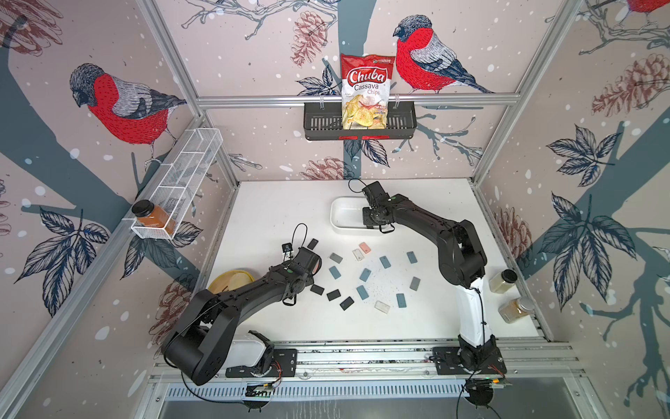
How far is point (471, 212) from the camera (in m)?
1.11
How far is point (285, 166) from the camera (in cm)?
122.8
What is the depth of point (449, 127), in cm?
109.3
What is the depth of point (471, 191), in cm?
120.1
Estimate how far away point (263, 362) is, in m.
0.65
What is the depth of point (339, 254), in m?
0.97
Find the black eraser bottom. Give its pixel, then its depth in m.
(345, 304), 0.856 m
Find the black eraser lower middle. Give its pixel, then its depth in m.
(331, 296), 0.873 m
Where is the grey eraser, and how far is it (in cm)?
(336, 258), 96.9 cm
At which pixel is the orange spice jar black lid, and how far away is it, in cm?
(148, 214), 60.7 cm
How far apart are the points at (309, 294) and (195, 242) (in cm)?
48.2
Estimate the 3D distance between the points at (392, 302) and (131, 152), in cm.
90.2
